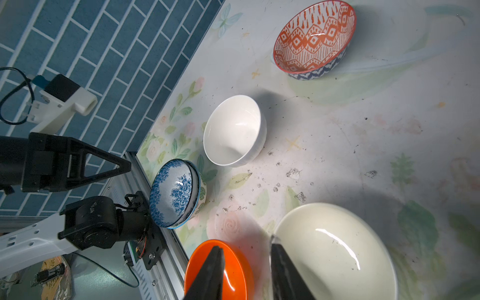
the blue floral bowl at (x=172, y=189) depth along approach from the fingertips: 228 millimetres
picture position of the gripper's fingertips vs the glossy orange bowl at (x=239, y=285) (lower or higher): Higher
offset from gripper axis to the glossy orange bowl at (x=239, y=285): Left: 4 millimetres / down: 193 millimetres
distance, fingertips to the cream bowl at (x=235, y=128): 257 millimetres
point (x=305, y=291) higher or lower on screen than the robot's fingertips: Lower
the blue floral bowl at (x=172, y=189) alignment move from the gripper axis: Left: 149 millimetres / down: 134 millimetres
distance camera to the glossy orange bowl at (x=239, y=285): 257 millimetres
